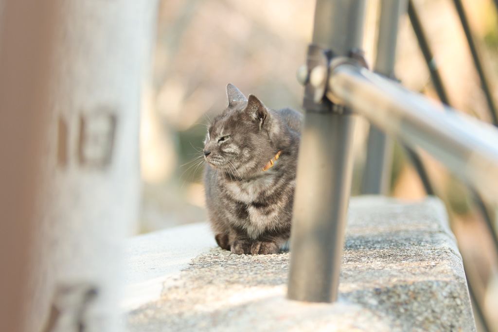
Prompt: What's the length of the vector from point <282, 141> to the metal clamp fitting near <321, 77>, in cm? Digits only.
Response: 40.6

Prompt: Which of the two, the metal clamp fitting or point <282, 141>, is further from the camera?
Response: point <282, 141>

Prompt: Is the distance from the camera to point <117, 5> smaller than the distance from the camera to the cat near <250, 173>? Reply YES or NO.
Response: YES

